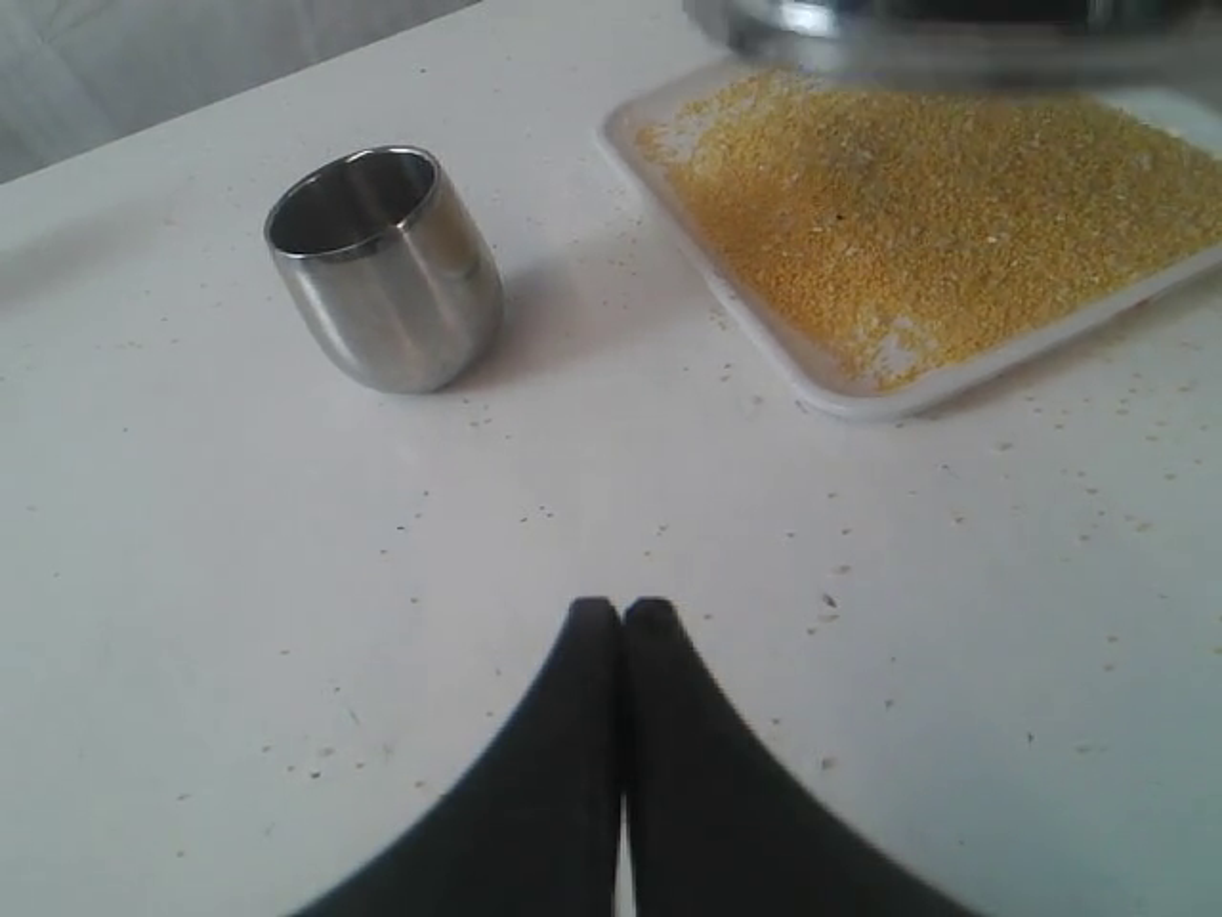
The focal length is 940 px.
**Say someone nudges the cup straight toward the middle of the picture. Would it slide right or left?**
Right

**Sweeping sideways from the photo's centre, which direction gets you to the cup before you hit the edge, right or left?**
Left

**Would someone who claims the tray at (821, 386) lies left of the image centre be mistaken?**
Yes

